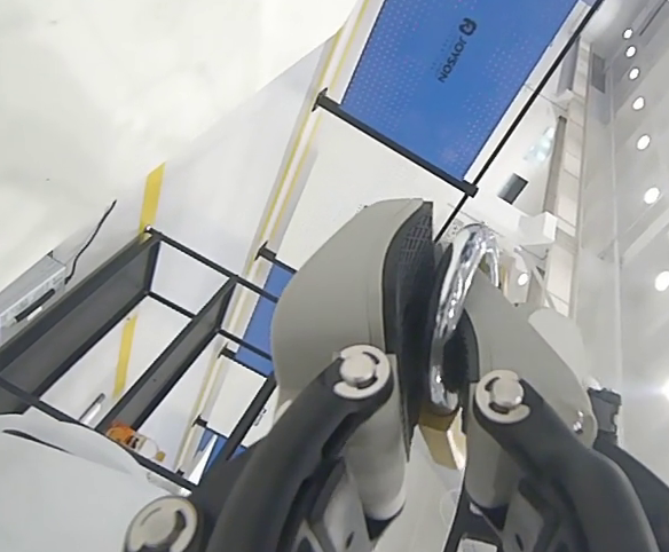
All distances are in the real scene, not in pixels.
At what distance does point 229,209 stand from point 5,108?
301.5cm

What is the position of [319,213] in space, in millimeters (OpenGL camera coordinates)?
(-110, 474, -4245)

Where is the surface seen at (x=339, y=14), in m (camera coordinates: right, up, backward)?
(0.005, 0.302, -0.631)

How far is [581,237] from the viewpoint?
9851 millimetres

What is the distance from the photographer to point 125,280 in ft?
7.446

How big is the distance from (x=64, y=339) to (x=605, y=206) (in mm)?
9804

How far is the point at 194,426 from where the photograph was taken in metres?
6.178

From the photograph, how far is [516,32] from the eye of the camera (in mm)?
2734

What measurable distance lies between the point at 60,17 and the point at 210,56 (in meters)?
0.166

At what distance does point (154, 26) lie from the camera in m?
0.313

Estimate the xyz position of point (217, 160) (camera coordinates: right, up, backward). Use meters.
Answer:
(-0.538, 0.537, -2.680)

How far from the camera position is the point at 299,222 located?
4406mm

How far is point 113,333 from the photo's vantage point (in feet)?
8.736

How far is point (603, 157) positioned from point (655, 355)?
3.972 meters

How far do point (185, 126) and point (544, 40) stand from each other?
2.793 meters

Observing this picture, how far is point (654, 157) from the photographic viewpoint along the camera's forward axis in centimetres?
906.7

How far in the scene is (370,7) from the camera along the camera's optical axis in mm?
3030
